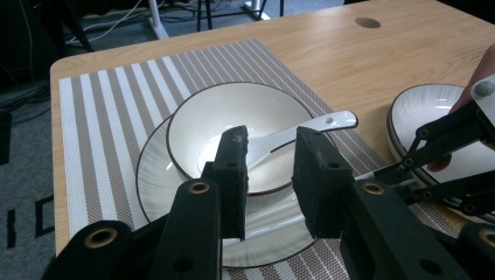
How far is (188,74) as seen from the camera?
0.360 metres

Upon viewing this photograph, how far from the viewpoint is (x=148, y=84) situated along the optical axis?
0.340 m

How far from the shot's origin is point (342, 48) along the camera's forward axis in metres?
0.428

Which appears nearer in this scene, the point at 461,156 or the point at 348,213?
the point at 348,213

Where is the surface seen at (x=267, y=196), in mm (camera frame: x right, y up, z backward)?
(13, -35, -160)

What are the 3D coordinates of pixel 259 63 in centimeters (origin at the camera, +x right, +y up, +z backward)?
(1.8, 11.7, -38.4)

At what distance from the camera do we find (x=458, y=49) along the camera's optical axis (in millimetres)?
444

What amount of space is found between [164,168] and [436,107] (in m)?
0.322

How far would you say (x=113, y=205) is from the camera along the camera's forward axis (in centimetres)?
22.6

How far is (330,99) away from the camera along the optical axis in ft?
1.106

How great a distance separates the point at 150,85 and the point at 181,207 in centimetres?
31.2

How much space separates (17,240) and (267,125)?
0.991 m

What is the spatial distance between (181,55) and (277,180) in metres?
0.268

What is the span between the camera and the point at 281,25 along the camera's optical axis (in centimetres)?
47.2

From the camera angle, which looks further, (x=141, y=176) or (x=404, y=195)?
(x=141, y=176)

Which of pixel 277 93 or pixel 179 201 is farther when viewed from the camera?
pixel 277 93

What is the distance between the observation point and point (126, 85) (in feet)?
1.105
